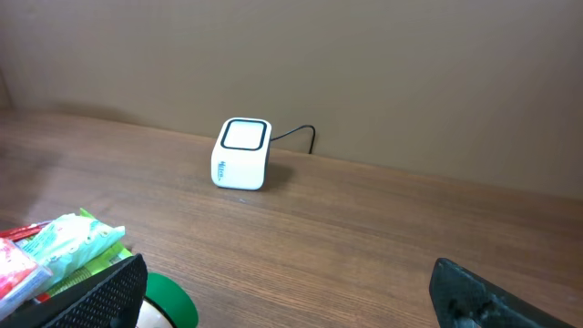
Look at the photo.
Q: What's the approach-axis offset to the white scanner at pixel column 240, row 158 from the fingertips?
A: 36.7 centimeters
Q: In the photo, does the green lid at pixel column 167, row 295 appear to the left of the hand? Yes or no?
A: yes
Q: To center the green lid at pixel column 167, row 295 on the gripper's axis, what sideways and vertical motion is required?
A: left by 9.5 centimeters, down by 11.8 centimeters
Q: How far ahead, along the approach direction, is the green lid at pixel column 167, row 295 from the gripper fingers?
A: 9.3 centimeters
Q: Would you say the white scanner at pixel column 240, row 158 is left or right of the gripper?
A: left
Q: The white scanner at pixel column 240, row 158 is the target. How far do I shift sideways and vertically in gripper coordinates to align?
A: left by 8.1 centimeters, down by 12.0 centimeters
